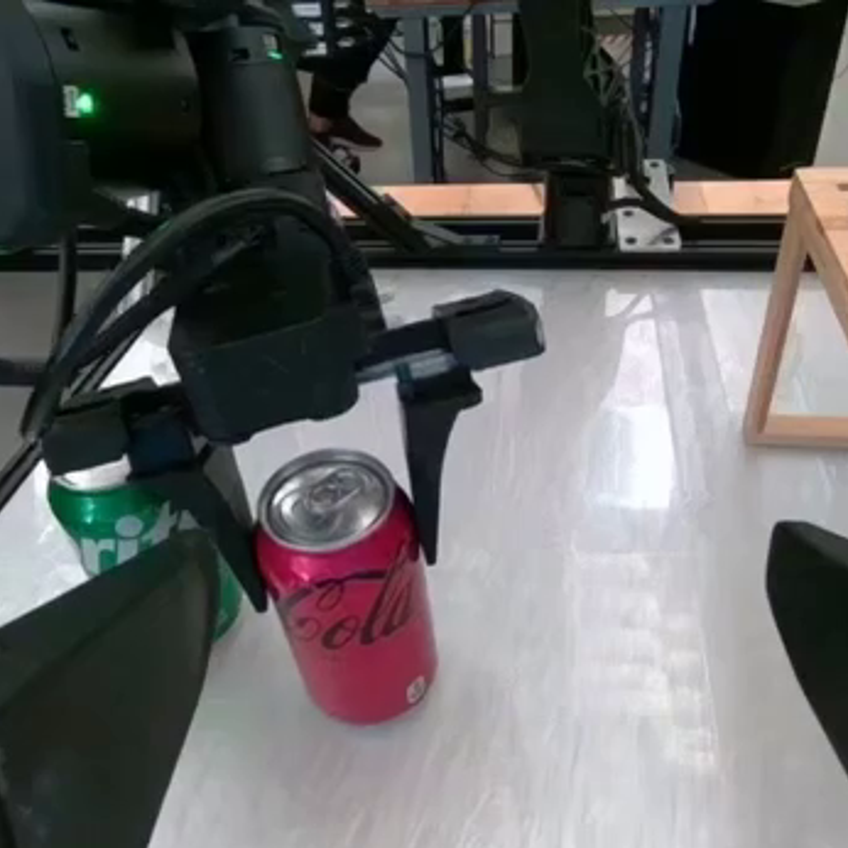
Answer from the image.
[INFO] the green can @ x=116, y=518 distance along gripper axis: 20.7 centimetres
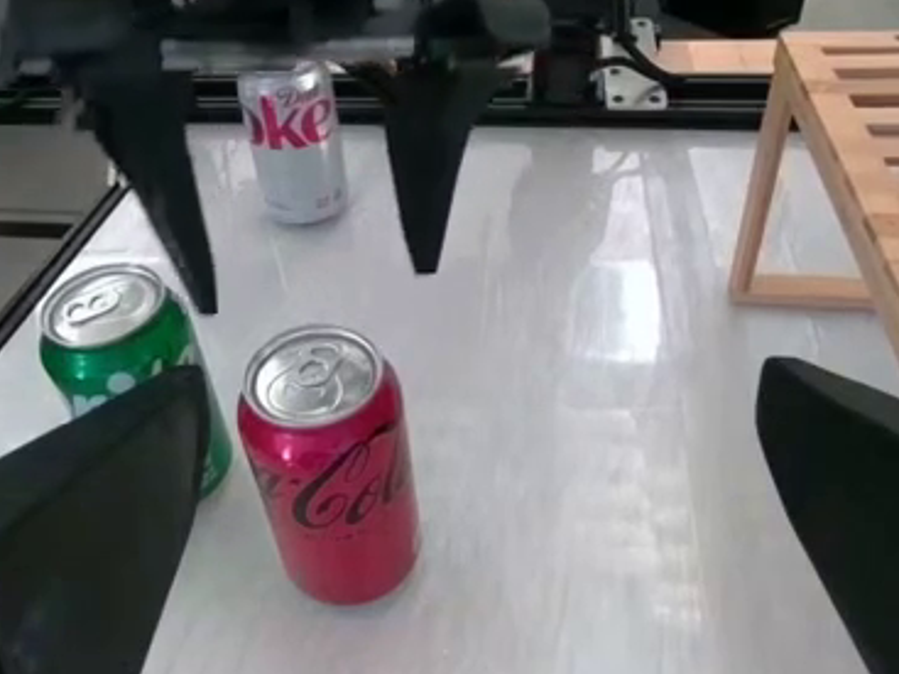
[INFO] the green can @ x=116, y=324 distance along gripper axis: 21.4 centimetres
